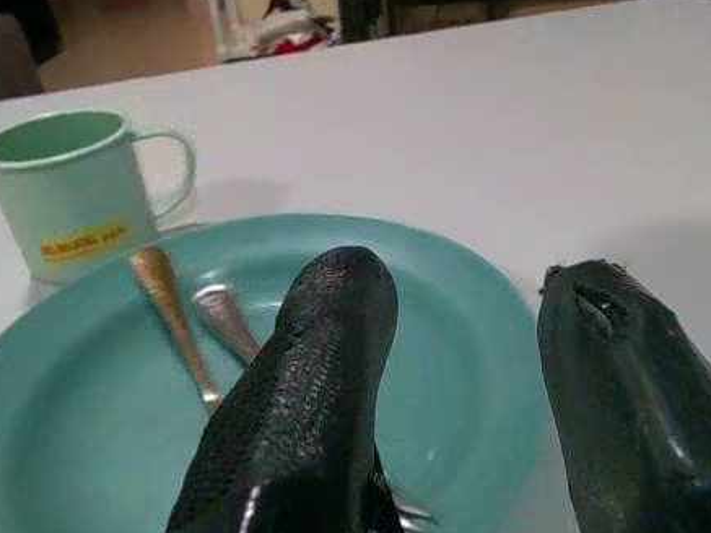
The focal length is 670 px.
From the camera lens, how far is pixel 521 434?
0.705 ft

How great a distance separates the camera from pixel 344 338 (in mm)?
73

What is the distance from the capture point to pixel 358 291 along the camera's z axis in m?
0.081

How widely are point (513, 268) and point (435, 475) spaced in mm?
144

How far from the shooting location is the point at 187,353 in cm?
28.2

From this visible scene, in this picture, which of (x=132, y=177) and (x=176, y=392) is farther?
(x=132, y=177)

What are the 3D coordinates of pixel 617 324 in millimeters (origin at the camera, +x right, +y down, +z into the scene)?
(30, 7, 73)

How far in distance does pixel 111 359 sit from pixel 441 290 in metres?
0.142

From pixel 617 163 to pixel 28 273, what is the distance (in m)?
0.369

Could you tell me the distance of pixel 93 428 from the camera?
266mm

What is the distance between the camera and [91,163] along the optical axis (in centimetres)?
33.8

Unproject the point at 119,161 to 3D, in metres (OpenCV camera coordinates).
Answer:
(-0.122, -0.055, 0.352)

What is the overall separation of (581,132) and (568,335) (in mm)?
438

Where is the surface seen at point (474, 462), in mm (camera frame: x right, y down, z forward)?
(39, 64, 219)

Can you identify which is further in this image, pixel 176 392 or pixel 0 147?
pixel 0 147

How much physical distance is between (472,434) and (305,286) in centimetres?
16.3

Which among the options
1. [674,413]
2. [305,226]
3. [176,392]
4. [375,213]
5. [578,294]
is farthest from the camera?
[375,213]

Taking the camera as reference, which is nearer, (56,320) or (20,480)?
(20,480)

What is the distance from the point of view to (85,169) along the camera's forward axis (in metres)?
0.337

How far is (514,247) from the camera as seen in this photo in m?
0.357

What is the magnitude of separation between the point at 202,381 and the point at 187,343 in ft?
0.068

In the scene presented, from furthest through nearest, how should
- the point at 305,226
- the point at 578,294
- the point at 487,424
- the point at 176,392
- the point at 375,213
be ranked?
the point at 375,213, the point at 305,226, the point at 176,392, the point at 487,424, the point at 578,294

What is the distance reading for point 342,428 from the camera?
6.4cm
